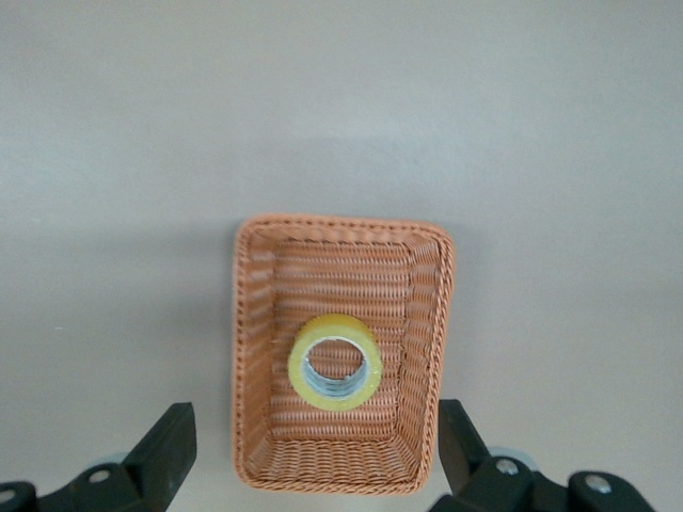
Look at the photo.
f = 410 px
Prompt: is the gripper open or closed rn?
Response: The gripper is open, with its two fingers spread apart.

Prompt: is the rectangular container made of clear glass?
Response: No, it's woven, like wicker.

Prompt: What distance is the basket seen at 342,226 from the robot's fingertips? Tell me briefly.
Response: Around 31.4 centimeters to the basket seen at 342,226.

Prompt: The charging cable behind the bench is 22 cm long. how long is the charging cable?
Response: The charging cable is 22 cm long.

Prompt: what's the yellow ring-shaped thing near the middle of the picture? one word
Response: tape

